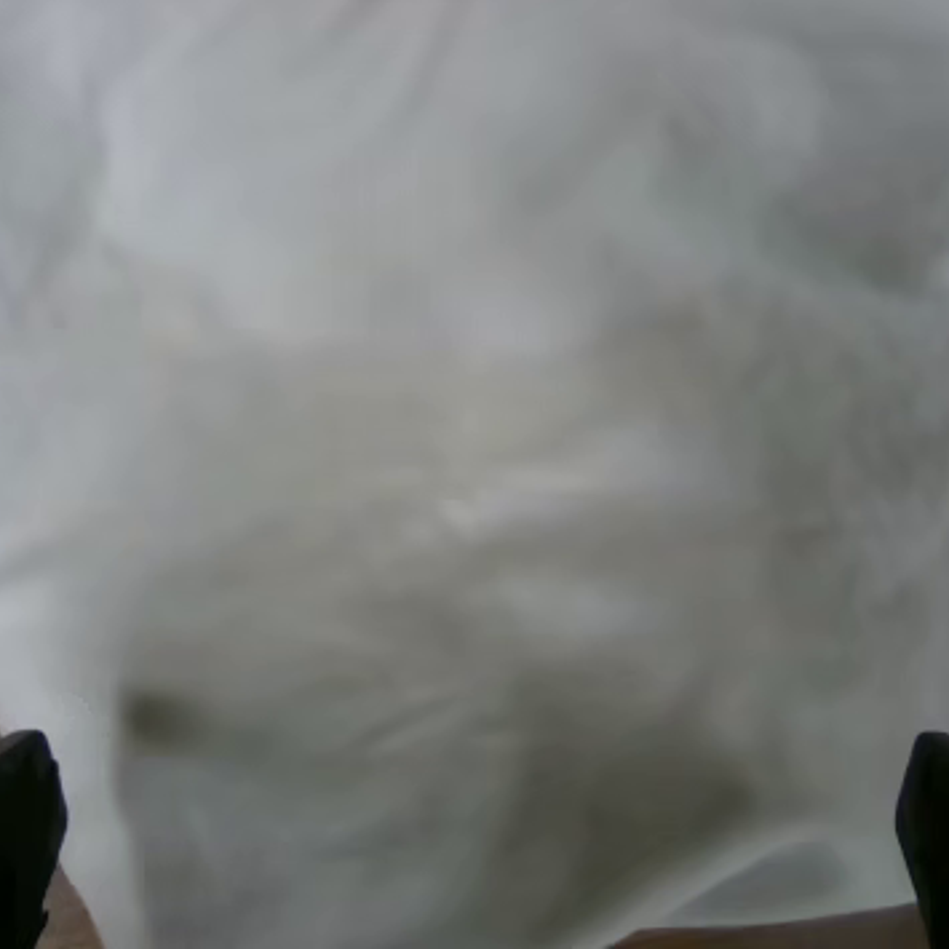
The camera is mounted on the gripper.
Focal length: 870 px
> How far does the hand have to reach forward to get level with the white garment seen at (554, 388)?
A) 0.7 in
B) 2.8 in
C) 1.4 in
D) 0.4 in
B)
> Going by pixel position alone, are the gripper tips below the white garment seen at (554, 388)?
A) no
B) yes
B)
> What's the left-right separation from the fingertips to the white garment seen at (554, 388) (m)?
0.013 m to the right
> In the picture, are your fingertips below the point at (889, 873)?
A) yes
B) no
B)
